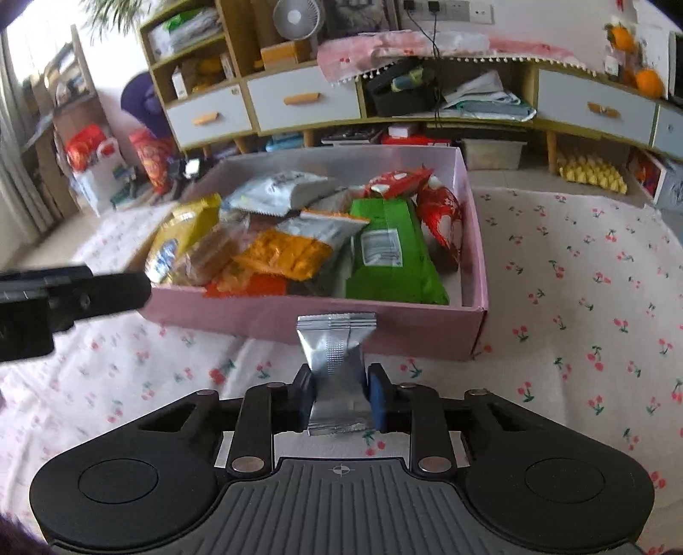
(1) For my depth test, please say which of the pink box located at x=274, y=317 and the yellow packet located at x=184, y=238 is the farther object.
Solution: I'd go with the yellow packet.
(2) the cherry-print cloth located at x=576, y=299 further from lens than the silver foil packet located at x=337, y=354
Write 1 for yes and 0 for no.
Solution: 1
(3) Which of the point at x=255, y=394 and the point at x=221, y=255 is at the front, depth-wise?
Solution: That's the point at x=255, y=394.
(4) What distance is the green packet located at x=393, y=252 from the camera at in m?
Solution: I'd estimate 0.168 meters.
